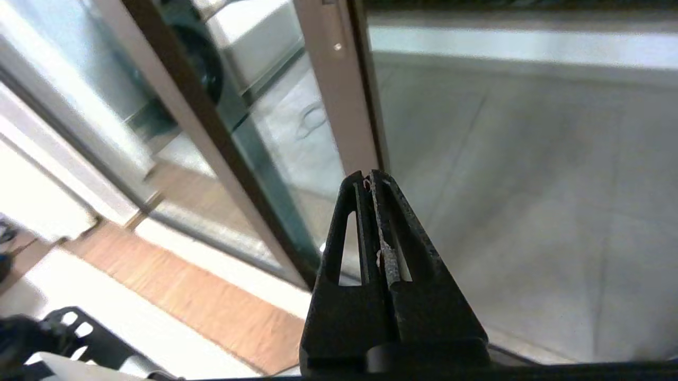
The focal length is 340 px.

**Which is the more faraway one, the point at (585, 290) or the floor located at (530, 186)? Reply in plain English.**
Given the point at (585, 290) and the floor located at (530, 186), the farther one from the lens is the floor located at (530, 186).

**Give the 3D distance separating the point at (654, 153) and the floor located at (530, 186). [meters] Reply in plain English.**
Straight-line distance, the point at (654, 153) to the floor located at (530, 186): 0.54 m.

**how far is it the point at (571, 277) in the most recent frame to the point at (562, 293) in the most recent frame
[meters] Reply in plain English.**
A string stretched from the point at (571, 277) in the most recent frame to the point at (562, 293) in the most recent frame would measure 0.08 m.

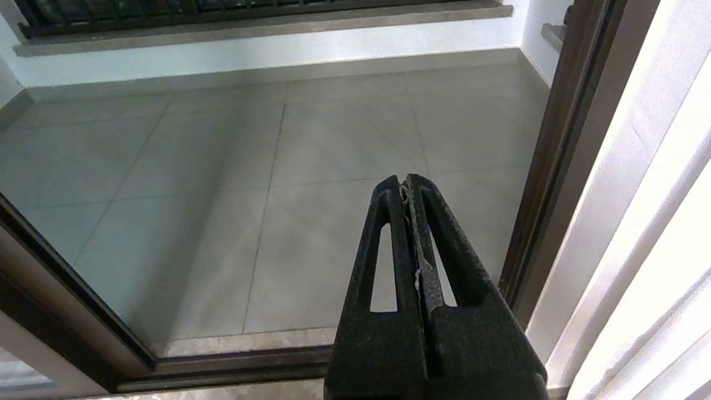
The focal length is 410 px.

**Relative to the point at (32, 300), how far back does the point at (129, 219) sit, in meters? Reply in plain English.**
From the camera, the point at (129, 219) is more distant than the point at (32, 300) by 0.67 m.

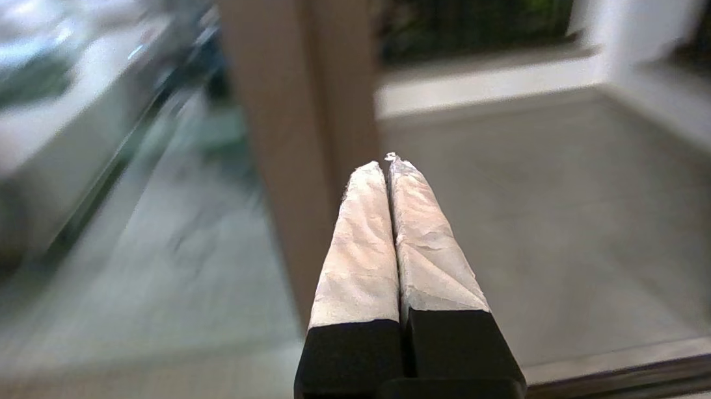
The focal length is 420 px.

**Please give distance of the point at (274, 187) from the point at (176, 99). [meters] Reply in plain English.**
The actual distance between the point at (274, 187) and the point at (176, 99) is close to 1.99 m.

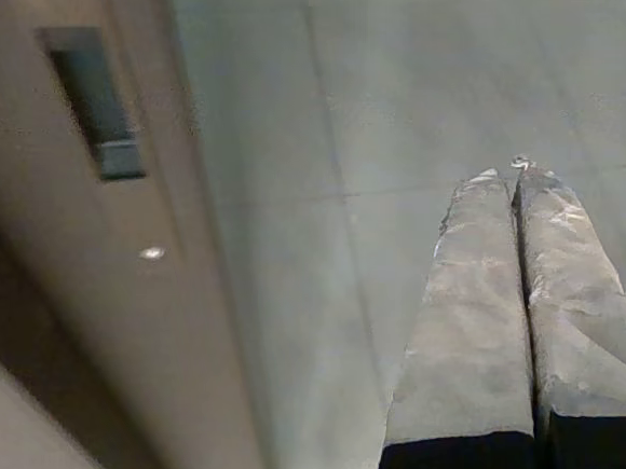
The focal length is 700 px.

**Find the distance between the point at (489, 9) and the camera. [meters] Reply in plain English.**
Measured from the camera, the point at (489, 9) is 1.95 m away.

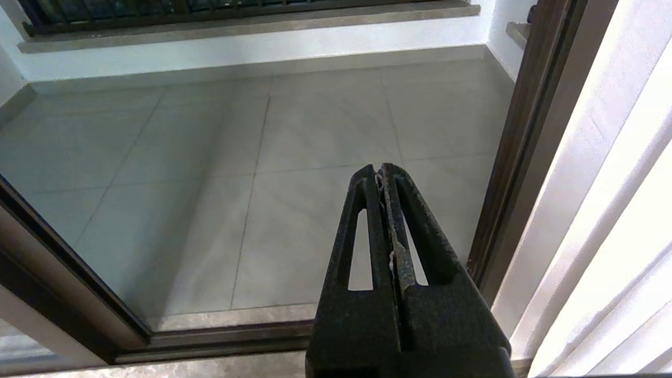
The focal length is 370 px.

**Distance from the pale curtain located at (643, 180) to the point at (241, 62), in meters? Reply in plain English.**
Measured in 3D, the distance from the point at (241, 62) to the pale curtain located at (643, 180) is 2.12 m.

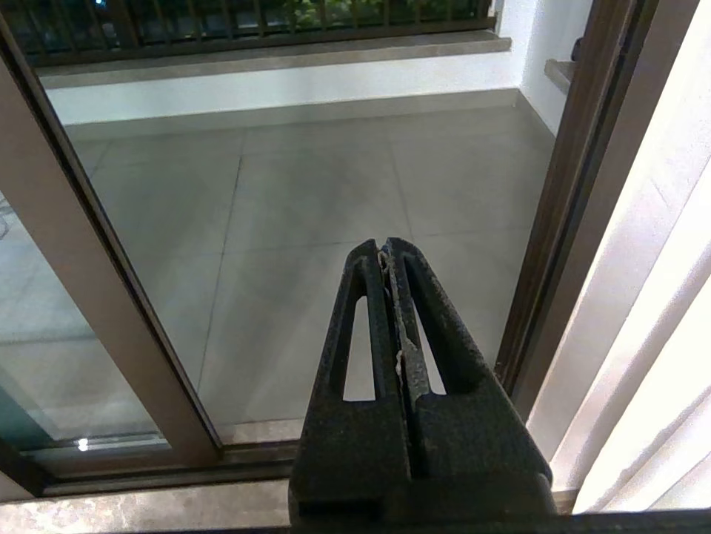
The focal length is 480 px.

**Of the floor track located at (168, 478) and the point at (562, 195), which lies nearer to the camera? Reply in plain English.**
Out of the floor track located at (168, 478) and the point at (562, 195), closest to the camera is the point at (562, 195).

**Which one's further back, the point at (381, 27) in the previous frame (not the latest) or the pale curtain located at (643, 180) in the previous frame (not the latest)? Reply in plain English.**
Comparing the point at (381, 27) in the previous frame (not the latest) with the pale curtain located at (643, 180) in the previous frame (not the latest), the object at greater depth is the point at (381, 27) in the previous frame (not the latest).

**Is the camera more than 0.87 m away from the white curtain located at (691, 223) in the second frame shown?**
No.

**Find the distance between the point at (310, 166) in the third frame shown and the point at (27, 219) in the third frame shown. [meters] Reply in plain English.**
The point at (310, 166) in the third frame shown and the point at (27, 219) in the third frame shown are 1.53 m apart.

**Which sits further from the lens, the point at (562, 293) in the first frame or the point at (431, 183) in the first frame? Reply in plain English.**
Of the two, the point at (431, 183) in the first frame and the point at (562, 293) in the first frame, the farther is the point at (431, 183) in the first frame.

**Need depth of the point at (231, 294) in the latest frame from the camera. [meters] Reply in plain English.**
The distance from the camera to the point at (231, 294) in the latest frame is 1.43 m.

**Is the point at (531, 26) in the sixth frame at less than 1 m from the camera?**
No.

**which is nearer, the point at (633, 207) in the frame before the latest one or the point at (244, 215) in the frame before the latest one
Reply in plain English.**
Of the point at (633, 207) in the frame before the latest one and the point at (244, 215) in the frame before the latest one, the camera is closer to the point at (633, 207) in the frame before the latest one.

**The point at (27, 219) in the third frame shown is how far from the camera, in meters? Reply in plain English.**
The estimated depth of the point at (27, 219) in the third frame shown from the camera is 1.51 m.

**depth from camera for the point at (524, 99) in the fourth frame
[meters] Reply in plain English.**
Looking through the camera, the point at (524, 99) in the fourth frame is about 1.77 m away.

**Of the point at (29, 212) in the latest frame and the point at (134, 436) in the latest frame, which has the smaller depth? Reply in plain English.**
From the camera's viewpoint, the closer of the point at (29, 212) in the latest frame and the point at (134, 436) in the latest frame is the point at (29, 212) in the latest frame.

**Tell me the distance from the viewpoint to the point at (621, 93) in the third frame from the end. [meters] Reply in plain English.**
The depth at the point at (621, 93) in the third frame from the end is 1.79 m.

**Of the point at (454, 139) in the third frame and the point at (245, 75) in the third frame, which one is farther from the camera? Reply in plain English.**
Between the point at (245, 75) in the third frame and the point at (454, 139) in the third frame, the object deeper in the scene is the point at (454, 139) in the third frame.

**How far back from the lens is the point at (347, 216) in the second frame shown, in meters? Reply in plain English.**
The distance between the lens and the point at (347, 216) in the second frame shown is 1.44 m.

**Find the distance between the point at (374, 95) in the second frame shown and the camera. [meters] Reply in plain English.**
The point at (374, 95) in the second frame shown sits 2.00 m from the camera.

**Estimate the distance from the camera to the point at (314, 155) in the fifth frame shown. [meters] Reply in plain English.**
The distance between the lens and the point at (314, 155) in the fifth frame shown is 1.64 m.

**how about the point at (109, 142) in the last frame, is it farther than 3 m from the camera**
No.

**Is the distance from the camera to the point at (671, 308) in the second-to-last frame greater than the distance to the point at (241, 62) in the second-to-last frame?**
No.

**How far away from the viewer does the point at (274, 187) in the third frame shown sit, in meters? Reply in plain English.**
Along the camera's viewing axis, the point at (274, 187) in the third frame shown is 0.52 m out.

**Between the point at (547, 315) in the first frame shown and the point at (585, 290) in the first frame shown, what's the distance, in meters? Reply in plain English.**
Taking depth into account, the point at (547, 315) in the first frame shown and the point at (585, 290) in the first frame shown are 0.17 m apart.

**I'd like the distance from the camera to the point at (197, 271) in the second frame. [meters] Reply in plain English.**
The depth at the point at (197, 271) in the second frame is 1.33 m.

